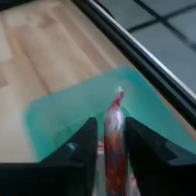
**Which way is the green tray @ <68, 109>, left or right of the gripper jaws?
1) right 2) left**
2)

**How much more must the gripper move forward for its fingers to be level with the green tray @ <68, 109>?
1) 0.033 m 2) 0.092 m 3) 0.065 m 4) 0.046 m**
2)

